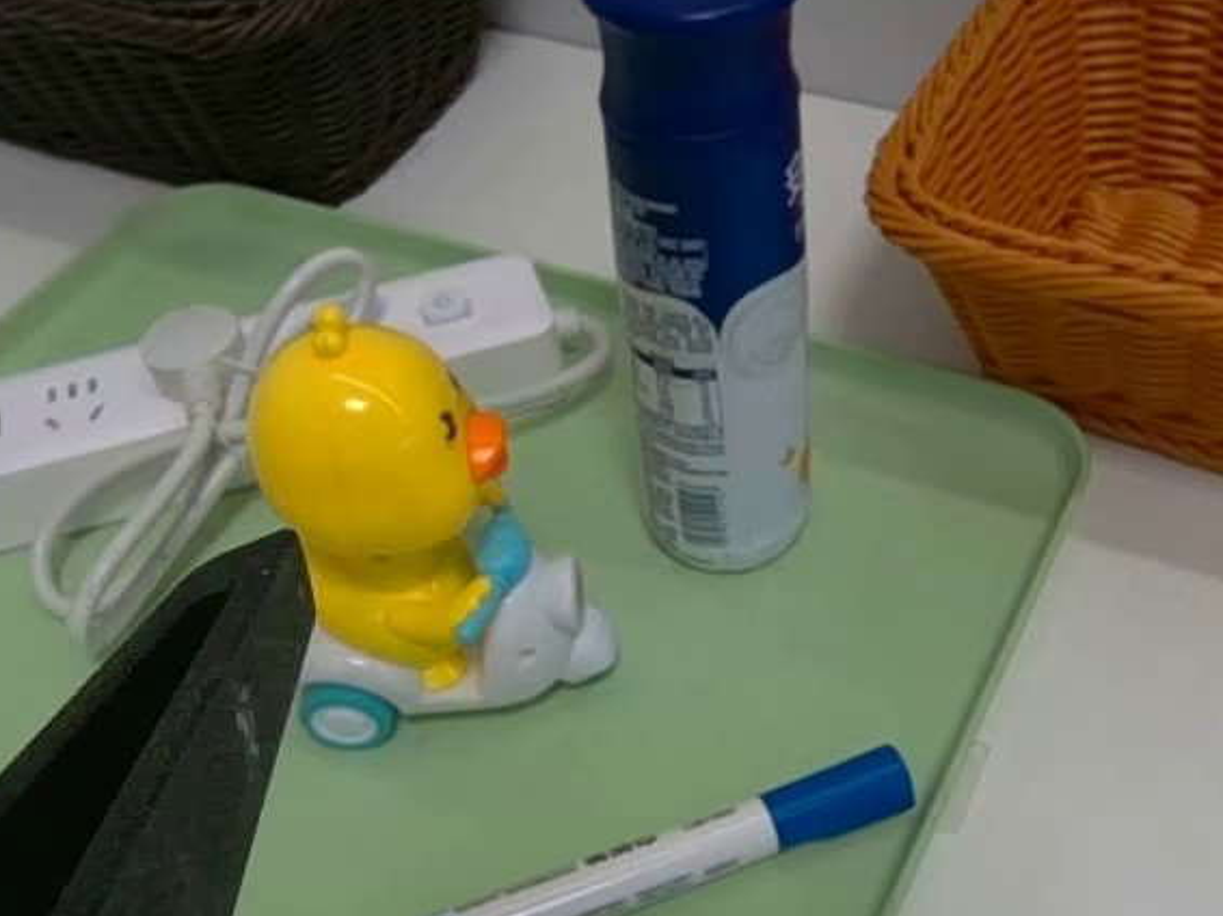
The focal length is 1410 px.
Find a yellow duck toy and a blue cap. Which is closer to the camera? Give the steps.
Yellow duck toy: pixel (377, 450), depth: about 31.3 cm
Blue cap: pixel (848, 796), depth: about 35.4 cm
Depths: 31.3 < 35.4
Closer to the camera: yellow duck toy
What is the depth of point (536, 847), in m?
0.37
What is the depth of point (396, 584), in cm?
35.3
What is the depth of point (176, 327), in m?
0.44
